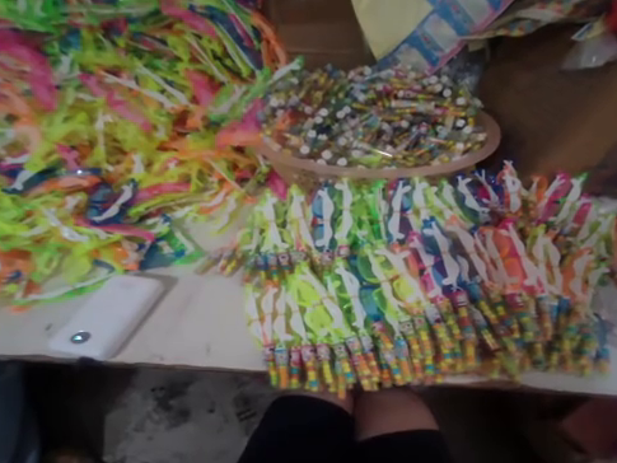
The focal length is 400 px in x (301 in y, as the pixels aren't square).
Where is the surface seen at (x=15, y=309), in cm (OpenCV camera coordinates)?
(-37.6, 13.7, 52.7)

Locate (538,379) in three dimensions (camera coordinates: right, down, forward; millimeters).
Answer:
(256, 214, 389)

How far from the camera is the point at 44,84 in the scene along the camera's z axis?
2.272 feet

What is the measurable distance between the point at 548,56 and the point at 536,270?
1.456ft

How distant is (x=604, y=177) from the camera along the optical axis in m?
0.625

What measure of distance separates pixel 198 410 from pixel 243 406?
0.109 meters

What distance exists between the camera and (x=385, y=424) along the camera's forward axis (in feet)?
1.410

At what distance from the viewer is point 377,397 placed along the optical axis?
1.501ft

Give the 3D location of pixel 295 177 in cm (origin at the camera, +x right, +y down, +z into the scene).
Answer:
(-1.8, -9.7, 64.8)

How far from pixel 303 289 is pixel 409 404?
0.791 feet

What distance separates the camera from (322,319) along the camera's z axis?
1.396 ft

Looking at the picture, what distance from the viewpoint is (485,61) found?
79.7 centimetres

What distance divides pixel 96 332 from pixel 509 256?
0.482 meters

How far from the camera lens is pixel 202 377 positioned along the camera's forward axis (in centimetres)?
96.6

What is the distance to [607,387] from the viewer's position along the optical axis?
0.384 metres

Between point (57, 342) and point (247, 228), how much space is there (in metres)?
0.309

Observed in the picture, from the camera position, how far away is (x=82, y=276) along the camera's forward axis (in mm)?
580
